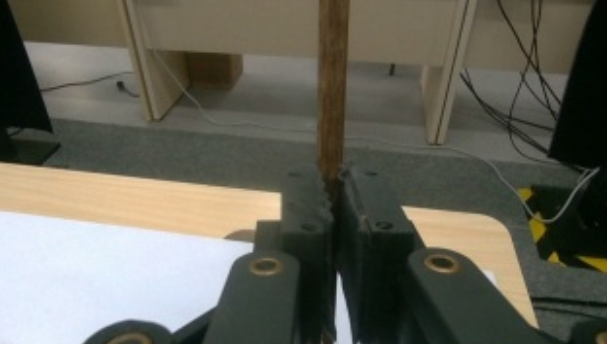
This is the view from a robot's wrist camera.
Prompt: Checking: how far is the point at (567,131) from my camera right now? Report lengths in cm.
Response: 128.0 cm

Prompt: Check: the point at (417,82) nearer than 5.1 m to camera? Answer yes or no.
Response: yes

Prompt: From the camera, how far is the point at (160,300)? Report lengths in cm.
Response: 33.0 cm

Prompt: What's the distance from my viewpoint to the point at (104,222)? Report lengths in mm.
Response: 428 mm

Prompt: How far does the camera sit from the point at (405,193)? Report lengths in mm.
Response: 1461 mm

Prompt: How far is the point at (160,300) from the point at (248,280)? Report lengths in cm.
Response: 29.6 cm

